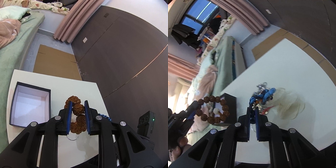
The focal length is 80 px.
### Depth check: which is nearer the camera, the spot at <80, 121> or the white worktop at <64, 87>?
spot at <80, 121>

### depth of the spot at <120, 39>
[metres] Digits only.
0.753

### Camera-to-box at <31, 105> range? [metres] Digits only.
0.200

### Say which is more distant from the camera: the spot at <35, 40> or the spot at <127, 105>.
spot at <35, 40>

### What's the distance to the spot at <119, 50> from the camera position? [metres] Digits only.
0.767

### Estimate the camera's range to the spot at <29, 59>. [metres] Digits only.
0.787

